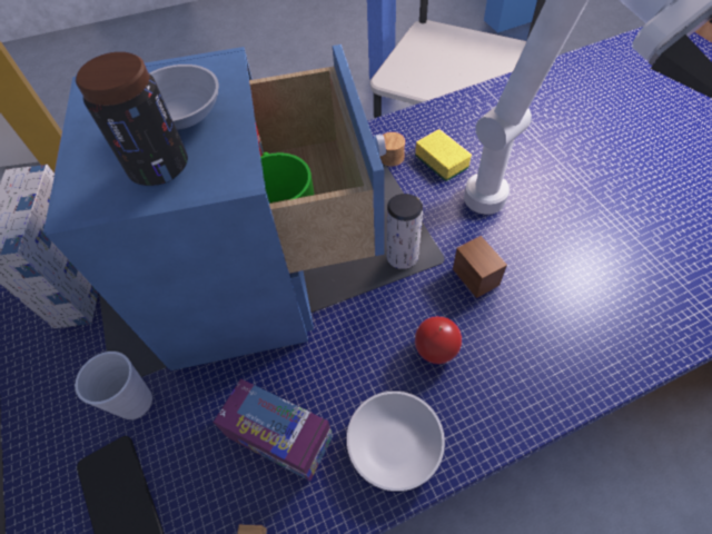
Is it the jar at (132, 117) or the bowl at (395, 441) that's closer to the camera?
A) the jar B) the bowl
A
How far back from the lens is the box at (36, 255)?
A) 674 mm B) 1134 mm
A
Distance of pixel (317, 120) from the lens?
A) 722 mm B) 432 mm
A
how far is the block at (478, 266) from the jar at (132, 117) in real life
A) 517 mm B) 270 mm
A
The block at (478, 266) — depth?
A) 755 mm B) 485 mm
A
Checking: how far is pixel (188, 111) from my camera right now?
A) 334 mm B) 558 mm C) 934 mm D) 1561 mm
B
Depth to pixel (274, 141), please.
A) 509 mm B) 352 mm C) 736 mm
C
